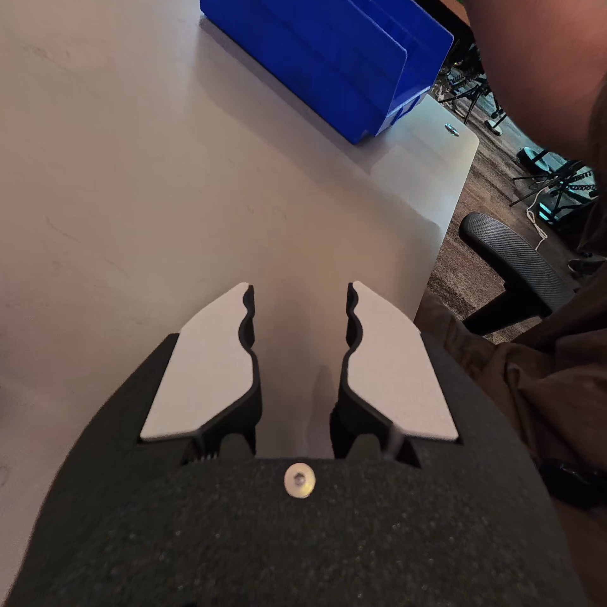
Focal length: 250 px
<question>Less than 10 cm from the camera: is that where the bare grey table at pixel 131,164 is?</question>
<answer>no</answer>
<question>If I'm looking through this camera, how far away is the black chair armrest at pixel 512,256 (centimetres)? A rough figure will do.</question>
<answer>35 cm</answer>
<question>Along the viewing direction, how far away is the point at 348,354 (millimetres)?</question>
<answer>83 mm</answer>
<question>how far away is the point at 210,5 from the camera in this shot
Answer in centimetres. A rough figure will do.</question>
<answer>32 cm</answer>
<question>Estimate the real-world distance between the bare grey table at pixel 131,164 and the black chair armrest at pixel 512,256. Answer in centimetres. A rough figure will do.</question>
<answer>45 cm</answer>
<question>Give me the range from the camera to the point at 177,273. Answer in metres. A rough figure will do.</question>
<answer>0.18 m</answer>
